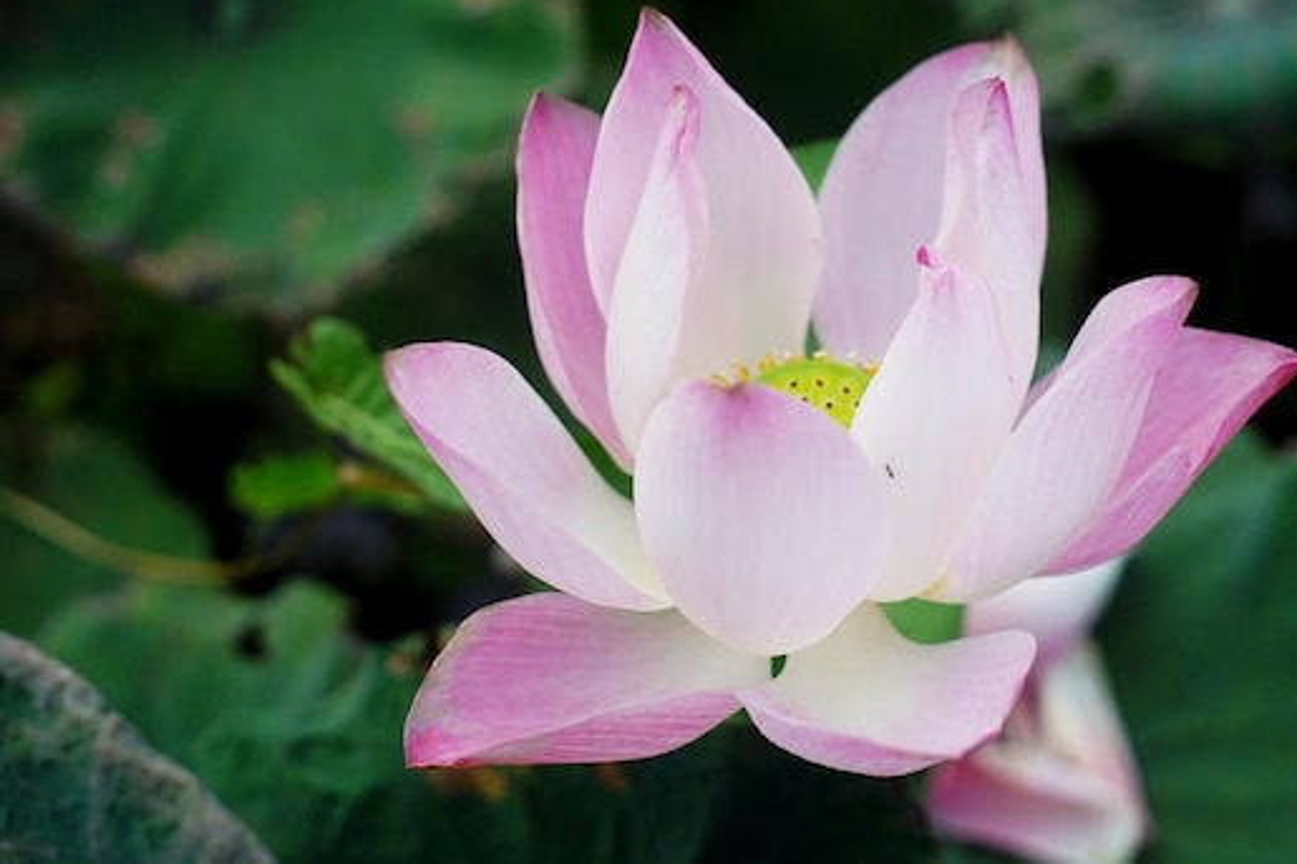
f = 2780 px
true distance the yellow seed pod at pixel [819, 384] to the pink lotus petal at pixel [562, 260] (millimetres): 70
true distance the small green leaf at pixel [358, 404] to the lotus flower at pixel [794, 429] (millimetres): 158
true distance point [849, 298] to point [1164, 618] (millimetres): 321
